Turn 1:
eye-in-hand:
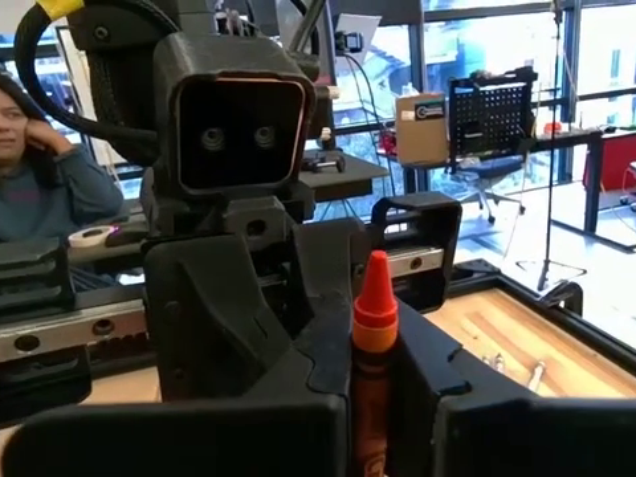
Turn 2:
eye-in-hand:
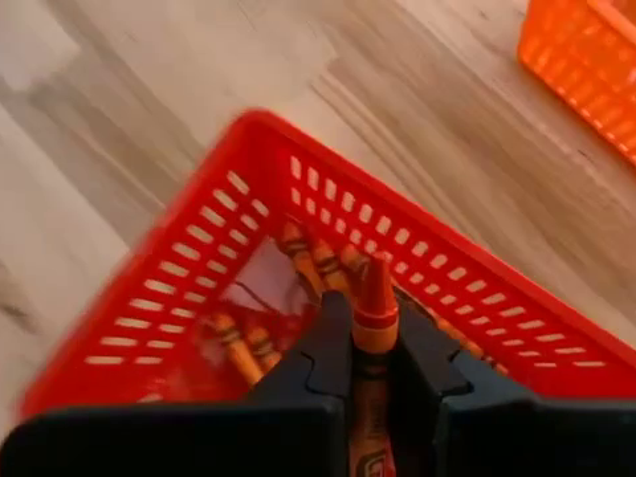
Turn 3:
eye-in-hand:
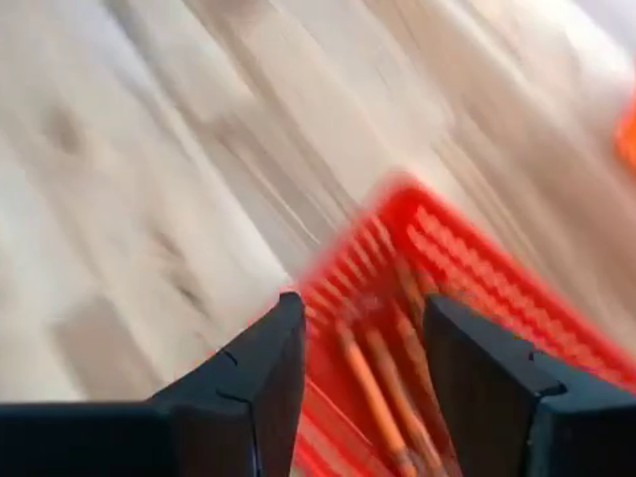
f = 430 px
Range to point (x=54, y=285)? ~0.25 m.
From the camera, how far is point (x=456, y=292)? ~0.21 m.
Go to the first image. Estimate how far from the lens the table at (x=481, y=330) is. ~0.59 m.
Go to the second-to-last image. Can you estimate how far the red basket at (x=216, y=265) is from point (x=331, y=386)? ~0.11 m.
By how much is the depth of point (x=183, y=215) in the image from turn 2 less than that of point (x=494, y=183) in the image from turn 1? 3.56 m.
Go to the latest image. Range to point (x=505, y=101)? ~0.24 m.
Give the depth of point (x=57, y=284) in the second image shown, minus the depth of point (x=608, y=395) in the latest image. 0.12 m.
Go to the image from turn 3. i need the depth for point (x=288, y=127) ~0.25 m.
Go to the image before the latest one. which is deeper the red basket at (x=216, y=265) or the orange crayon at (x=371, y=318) The red basket.
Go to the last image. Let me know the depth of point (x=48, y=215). ~0.26 m.
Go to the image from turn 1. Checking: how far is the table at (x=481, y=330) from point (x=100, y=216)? ~1.06 m.
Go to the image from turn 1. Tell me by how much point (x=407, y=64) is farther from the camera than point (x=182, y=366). ~3.45 m.
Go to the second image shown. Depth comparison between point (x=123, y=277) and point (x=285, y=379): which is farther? Point (x=123, y=277).
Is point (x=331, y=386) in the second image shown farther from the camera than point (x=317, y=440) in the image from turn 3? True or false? False.
